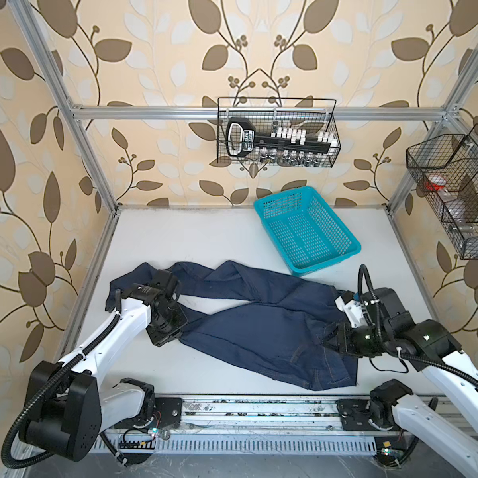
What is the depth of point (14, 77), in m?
0.73
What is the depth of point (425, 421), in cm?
57.9
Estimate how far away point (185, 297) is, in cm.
97.3
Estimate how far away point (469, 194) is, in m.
0.81
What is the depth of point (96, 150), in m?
1.07
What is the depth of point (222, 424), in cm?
74.3
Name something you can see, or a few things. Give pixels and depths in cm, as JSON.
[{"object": "aluminium frame back crossbar", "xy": [78, 114], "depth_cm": 93.1}, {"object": "black handled tool in basket", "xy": [240, 133], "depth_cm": 84.2}, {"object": "aluminium frame post", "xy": [24, 10], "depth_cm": 72.4}]
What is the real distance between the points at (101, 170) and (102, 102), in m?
0.28
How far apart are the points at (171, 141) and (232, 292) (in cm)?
56.1
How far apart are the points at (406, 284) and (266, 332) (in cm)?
53.7
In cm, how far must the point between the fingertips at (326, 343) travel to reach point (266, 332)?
18.0
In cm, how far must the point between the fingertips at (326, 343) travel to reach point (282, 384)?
18.0
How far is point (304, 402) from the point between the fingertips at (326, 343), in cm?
18.4
